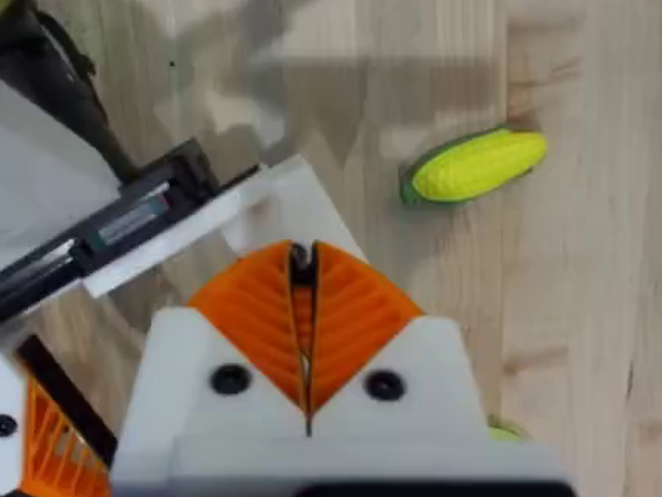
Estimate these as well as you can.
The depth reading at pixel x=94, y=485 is 23 cm.
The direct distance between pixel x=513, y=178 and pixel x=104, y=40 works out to 28 cm.
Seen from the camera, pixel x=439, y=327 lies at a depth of 16 cm.
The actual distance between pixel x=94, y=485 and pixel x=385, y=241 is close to 23 cm.
